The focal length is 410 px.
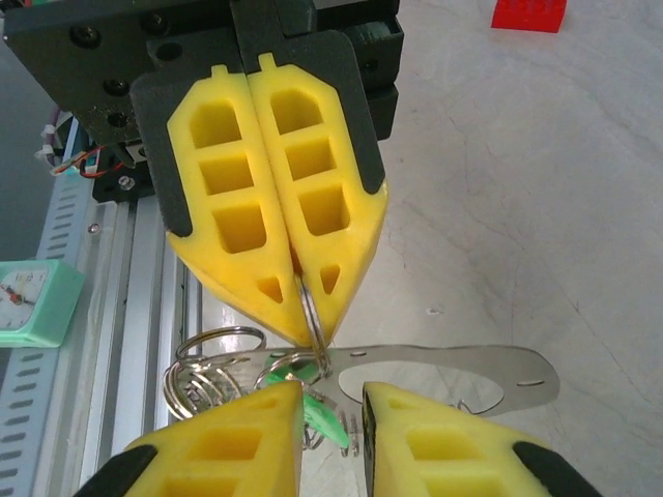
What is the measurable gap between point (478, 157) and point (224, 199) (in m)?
0.294

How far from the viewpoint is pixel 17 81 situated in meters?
0.486

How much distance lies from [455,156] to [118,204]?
0.300 m

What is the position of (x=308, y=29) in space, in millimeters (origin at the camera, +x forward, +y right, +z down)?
(98, -4, -53)

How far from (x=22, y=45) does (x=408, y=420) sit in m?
0.118

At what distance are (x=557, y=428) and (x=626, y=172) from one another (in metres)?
0.203

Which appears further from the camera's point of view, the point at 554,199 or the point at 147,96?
the point at 554,199

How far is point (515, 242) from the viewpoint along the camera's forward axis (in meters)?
0.293

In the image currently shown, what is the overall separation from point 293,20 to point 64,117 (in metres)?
0.452

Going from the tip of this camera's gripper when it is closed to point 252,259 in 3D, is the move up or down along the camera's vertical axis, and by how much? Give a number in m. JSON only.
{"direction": "up", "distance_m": 0.033}

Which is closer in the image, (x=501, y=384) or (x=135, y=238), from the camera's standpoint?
(x=501, y=384)

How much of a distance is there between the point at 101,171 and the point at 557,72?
1.418 ft

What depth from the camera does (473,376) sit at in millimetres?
253

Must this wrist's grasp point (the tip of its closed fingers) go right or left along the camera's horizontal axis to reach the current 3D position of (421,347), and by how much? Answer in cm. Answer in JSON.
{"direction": "right", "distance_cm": 6.0}

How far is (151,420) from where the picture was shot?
0.884 feet

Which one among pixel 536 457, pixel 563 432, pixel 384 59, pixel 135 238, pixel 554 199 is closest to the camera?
pixel 536 457

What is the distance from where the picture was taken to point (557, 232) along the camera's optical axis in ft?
0.959

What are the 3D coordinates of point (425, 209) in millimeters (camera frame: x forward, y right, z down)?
(318, 77, -31)

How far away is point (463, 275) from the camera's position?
287 mm

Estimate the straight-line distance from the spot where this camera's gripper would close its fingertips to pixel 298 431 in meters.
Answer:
0.013

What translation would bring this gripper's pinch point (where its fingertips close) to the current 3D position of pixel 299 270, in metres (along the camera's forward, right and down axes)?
(0.000, -0.008, -0.030)

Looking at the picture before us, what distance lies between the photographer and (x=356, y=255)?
3.67 inches

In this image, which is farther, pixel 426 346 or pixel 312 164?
pixel 426 346

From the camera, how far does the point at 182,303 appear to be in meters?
0.312

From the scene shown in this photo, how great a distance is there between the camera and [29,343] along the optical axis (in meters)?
0.287

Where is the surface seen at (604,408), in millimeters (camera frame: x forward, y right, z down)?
(233, 161, 92)

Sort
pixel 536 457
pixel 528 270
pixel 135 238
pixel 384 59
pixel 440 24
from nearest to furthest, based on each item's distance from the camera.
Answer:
pixel 536 457 < pixel 384 59 < pixel 528 270 < pixel 135 238 < pixel 440 24
